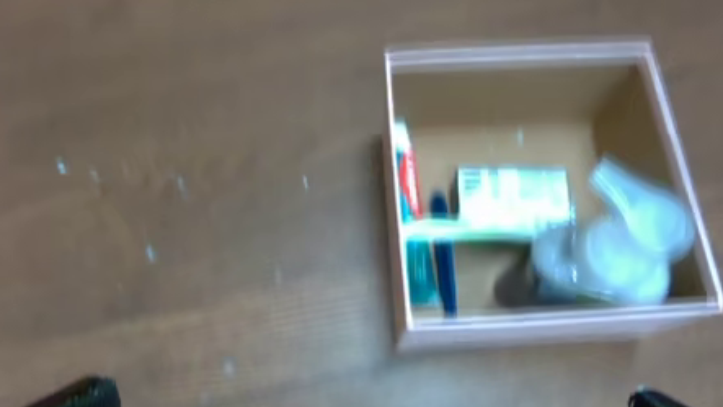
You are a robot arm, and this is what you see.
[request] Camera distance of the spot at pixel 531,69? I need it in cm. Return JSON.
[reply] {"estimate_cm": 38.0}
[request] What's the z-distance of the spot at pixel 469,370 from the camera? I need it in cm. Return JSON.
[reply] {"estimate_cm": 38.7}
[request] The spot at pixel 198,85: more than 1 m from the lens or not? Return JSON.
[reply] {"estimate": false}
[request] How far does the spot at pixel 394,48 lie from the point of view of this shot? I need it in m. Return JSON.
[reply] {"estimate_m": 0.503}
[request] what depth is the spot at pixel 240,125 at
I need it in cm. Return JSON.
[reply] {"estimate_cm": 47.2}
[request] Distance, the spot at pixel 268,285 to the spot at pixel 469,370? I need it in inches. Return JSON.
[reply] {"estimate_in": 6.5}
